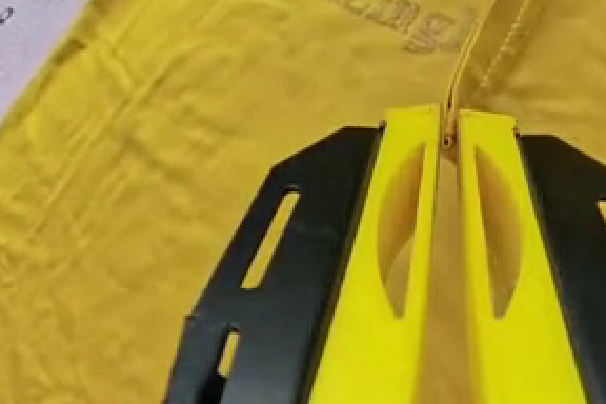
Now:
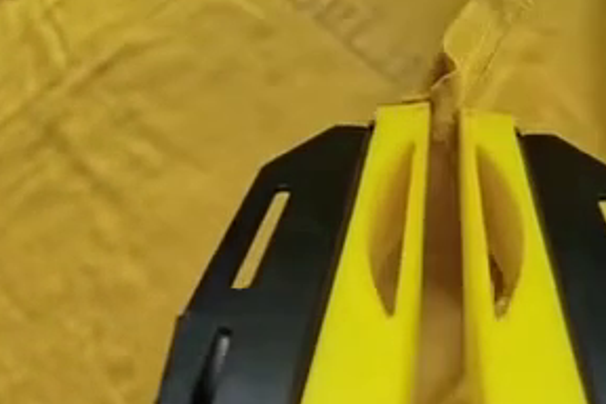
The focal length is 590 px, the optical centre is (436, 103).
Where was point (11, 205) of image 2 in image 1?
[107, 206]
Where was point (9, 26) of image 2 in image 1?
[86, 70]
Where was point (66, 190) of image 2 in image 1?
[146, 183]
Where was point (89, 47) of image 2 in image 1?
[148, 67]
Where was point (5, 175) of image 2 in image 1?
[100, 185]
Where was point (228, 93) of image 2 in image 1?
[258, 73]
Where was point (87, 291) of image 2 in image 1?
[171, 256]
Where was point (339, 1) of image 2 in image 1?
out of view
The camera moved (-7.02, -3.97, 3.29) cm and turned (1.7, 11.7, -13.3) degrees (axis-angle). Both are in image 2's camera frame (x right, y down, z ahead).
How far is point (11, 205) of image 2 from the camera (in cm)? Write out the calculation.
Match in image 1: (107, 206)
Lens distortion: too large to triangulate
Depth by eye: about 28.7 cm
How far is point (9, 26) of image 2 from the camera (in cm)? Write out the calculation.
Match in image 1: (86, 70)
Lens distortion: too large to triangulate
Depth by eye: about 35.3 cm
